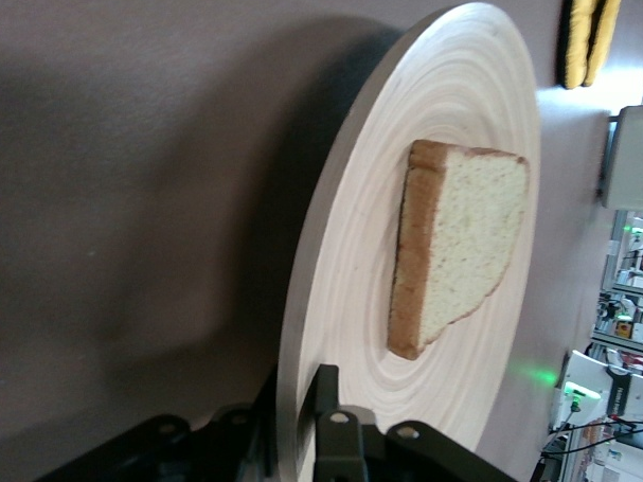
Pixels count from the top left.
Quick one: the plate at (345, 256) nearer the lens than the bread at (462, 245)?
yep
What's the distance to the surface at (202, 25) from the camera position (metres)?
It's roughly 0.134 metres from the lens.
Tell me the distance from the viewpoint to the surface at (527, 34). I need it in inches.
The depth is 15.1 inches.
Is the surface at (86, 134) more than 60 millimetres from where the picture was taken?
yep
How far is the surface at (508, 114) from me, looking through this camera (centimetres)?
26.8 centimetres, roughly.
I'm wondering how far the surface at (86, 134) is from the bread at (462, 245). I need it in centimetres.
That's roughly 19.4 centimetres.
